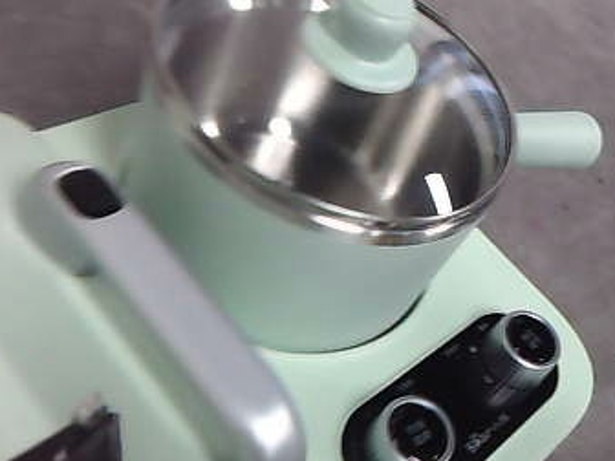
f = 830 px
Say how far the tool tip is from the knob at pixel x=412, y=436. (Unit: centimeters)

~21.6 centimeters.

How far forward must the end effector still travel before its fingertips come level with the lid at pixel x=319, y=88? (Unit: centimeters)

~22.8 centimeters.

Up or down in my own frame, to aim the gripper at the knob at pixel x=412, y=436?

Down.

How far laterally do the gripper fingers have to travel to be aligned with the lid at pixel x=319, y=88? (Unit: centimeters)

Left by 3.1 centimeters.

